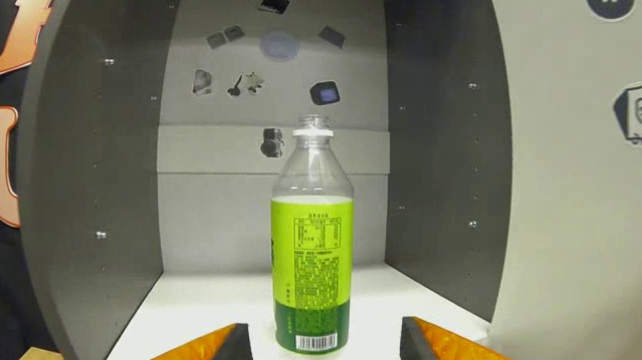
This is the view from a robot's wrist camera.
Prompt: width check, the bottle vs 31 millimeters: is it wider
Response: yes

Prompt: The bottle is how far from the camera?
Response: 220 millimeters

